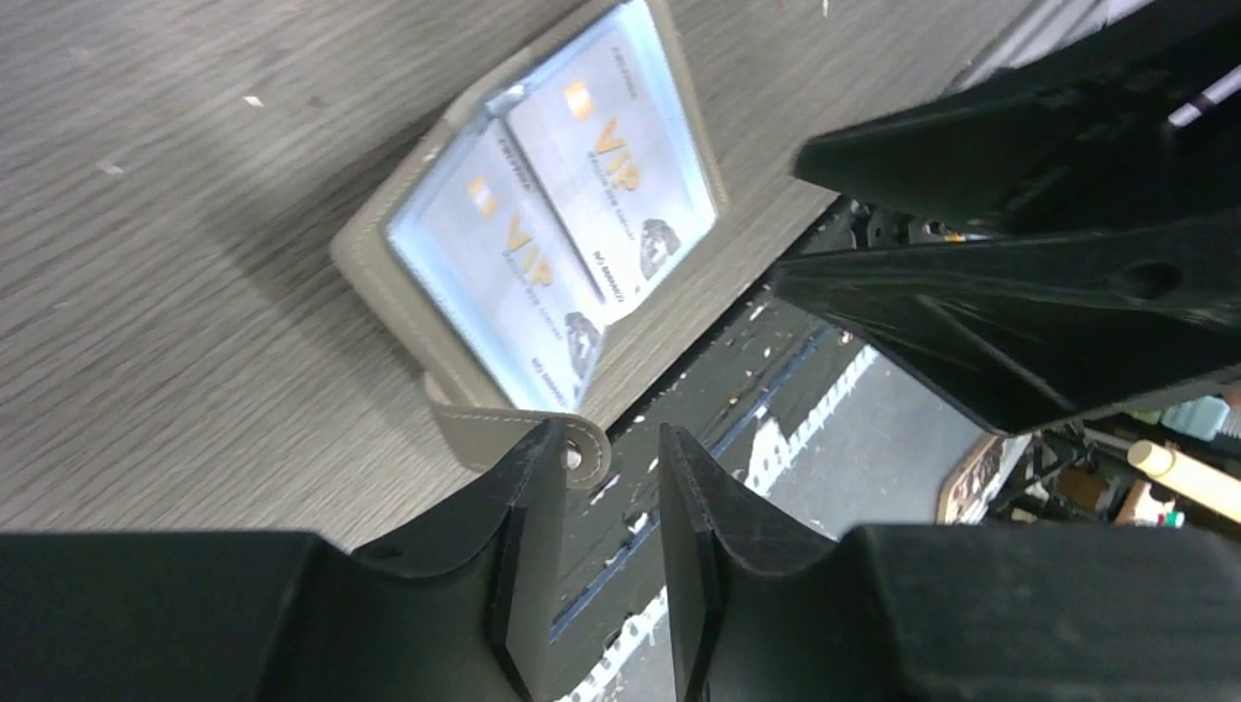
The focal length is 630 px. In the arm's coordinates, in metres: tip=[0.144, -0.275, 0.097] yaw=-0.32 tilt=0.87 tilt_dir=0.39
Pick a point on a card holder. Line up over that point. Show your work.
Card holder: at (485, 423)
Spot straight below the gripper: (476, 363)
Offset right in the image ≈ -0.010 m
Offset up in the image ≈ -0.009 m
Image right, in the arm's axes = (cos(yaw), sin(yaw)) = (cos(-0.32), sin(-0.32)) = (0.949, -0.315)
Image up, in the arm's axes = (-sin(yaw), cos(yaw)) = (0.315, 0.949)
Move = offset right × image right + offset up × image up = -0.010 × (0.949, -0.315) + (-0.009) × (0.315, 0.949) = (-0.012, -0.005) m
Target = tip + move = (0.144, -0.275) + (-0.012, -0.005) = (0.132, -0.280) m
Length of the move = √((-0.012)² + (-0.005)²) = 0.013 m
Lined up before the move (within 0.02 m)? 0.013 < 0.02, so yes
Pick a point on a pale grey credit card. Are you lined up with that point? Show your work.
Pale grey credit card: at (476, 233)
Spot straight below the gripper: (476, 363)
Offset right in the image ≈ 0.008 m
Offset up in the image ≈ 0.036 m
Image right, in the arm's axes = (cos(yaw), sin(yaw)) = (cos(-0.32), sin(-0.32)) = (0.949, -0.315)
Image up, in the arm's axes = (-sin(yaw), cos(yaw)) = (0.315, 0.949)
Move = offset right × image right + offset up × image up = 0.008 × (0.949, -0.315) + 0.036 × (0.315, 0.949) = (0.019, 0.032) m
Target = tip + move = (0.144, -0.275) + (0.019, 0.032) = (0.163, -0.243) m
Length of the move = √(0.019² + 0.032²) = 0.037 m
Lined up (within 0.02 m)? 0.037 ≥ 0.02, so no
